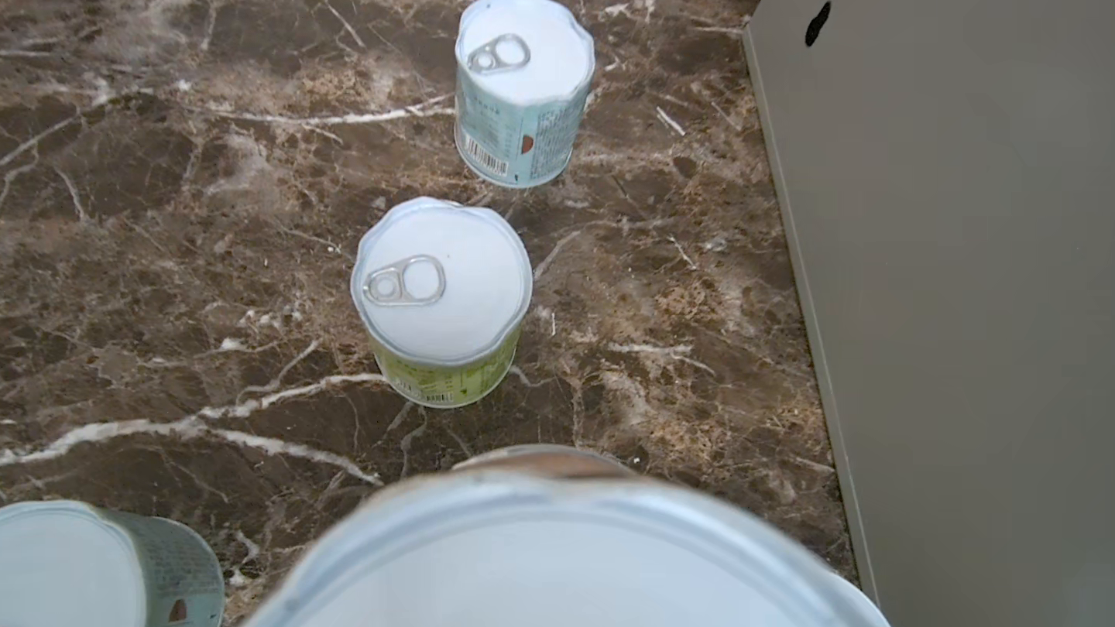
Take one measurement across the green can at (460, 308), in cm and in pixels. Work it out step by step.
Physical size ≈ 7.1 cm
Opposite edges: (351, 287), (522, 320)
Size in the image = √((522 − 351)² + (320 − 287)²) = 174 px
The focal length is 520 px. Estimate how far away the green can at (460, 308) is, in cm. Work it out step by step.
Distance from the camera = focal length × physical size ÷ size in the image = 520 × 7.1 ÷ 174 = 21.2 cm
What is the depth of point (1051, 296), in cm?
16.8
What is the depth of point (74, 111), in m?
0.295
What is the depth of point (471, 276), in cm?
22.2
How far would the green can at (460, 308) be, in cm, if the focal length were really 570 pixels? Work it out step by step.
Distance from the camera = focal length × physical size ÷ size in the image = 570 × 7.1 ÷ 174 = 23.3 cm
